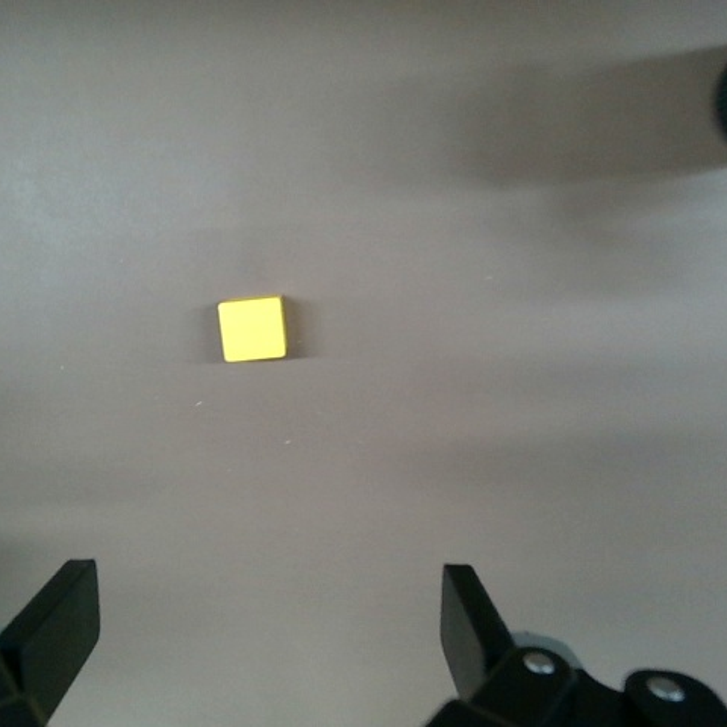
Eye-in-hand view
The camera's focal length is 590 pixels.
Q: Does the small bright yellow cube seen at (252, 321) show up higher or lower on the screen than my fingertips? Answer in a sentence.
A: The small bright yellow cube seen at (252, 321) is higher in the shot.
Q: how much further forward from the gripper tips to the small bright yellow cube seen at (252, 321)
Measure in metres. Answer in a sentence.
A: Projected onto the approach axis, the distance from the fingertips to the small bright yellow cube seen at (252, 321) comes to 0.328 metres.
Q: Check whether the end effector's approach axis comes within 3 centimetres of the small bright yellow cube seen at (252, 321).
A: No.
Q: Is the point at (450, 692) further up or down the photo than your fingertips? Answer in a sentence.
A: The point at (450, 692) is further down in the photo.
